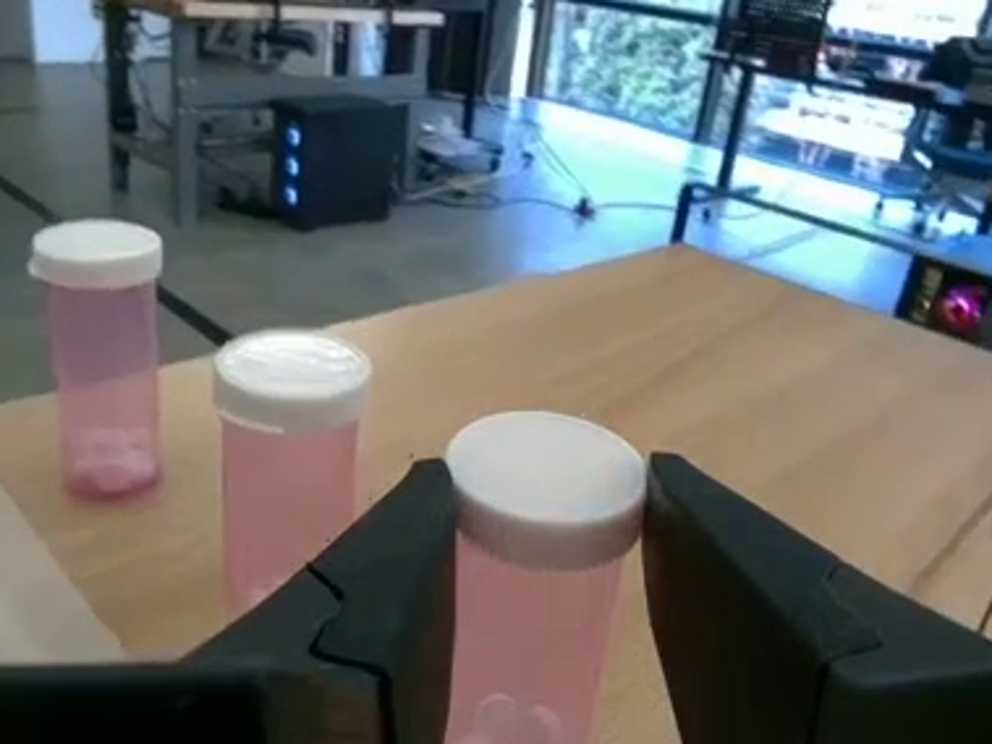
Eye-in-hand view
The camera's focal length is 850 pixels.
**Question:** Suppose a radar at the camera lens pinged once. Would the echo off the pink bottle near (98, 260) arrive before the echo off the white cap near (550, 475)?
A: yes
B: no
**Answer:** B

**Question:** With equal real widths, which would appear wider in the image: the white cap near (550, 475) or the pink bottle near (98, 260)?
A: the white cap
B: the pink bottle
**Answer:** A

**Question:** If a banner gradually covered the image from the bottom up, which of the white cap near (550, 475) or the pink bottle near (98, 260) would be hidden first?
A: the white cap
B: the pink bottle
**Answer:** A

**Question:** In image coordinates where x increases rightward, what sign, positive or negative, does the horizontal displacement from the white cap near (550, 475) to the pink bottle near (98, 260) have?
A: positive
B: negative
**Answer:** B

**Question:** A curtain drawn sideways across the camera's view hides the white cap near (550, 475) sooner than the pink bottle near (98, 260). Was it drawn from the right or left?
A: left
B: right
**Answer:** B

